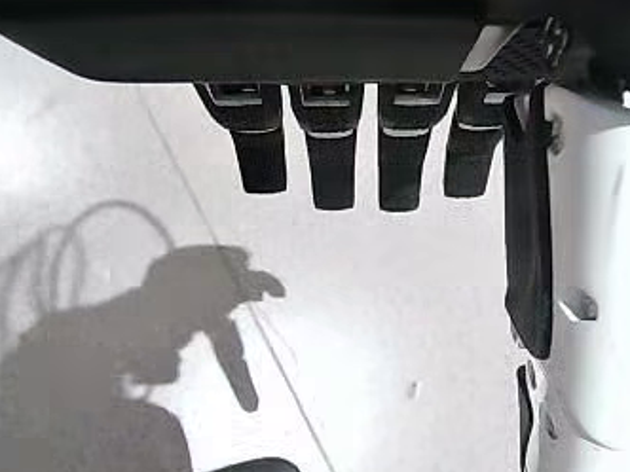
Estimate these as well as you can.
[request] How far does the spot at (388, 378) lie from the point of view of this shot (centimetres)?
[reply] 59.9 cm
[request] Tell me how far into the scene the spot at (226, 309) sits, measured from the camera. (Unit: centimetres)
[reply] 58.4 cm
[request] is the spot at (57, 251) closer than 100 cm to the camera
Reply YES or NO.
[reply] YES
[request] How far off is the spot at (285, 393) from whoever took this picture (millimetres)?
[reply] 582 mm
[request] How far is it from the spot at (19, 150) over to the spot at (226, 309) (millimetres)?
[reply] 233 mm
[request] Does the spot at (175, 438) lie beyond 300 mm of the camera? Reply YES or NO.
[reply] YES
